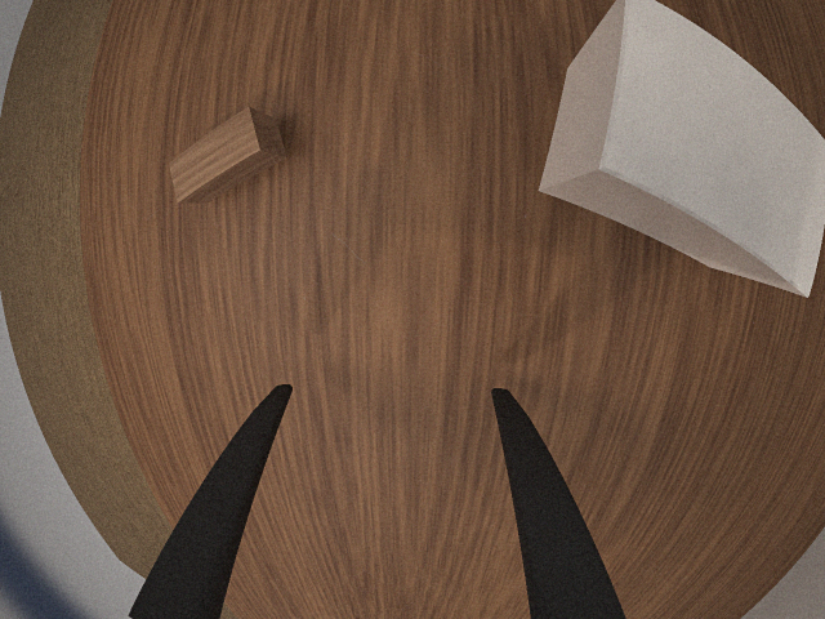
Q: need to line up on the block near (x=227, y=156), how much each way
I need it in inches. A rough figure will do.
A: 2 to the left, 3 up
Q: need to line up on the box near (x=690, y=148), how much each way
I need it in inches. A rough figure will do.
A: 3 to the right, 4 up
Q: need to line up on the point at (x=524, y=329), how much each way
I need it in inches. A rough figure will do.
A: 2 to the right, 1 up
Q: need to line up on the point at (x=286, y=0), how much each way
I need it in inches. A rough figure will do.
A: 2 to the left, 6 up
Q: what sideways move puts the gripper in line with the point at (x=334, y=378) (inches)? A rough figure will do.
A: 1 to the left
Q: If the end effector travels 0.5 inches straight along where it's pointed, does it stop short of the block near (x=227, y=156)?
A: Yes
